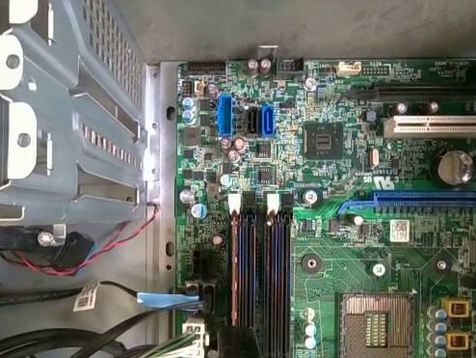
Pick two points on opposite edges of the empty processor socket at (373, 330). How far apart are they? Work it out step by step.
Real size: about 4.3 cm
Edges: (339, 330), (413, 330)
Size in pixels = 413 - 339 = 74 px
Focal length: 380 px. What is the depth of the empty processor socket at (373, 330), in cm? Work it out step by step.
Depth = focal length * real size / size in pixels = 380 * 4.3 / 74 = 22.1 cm
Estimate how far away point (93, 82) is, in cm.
14.5
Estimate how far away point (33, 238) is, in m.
0.17
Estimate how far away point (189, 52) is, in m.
0.22
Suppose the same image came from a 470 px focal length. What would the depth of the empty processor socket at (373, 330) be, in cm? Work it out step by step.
Depth = focal length * real size / size in pixels = 470 * 4.3 / 74 = 27.3 cm
